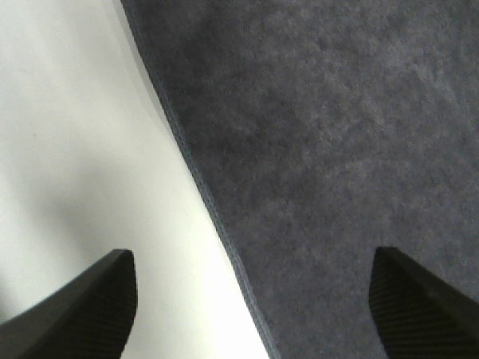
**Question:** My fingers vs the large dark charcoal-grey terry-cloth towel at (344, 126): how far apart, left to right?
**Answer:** 5.7 cm right

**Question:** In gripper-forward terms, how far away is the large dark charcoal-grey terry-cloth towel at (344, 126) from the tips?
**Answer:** ~12.8 cm

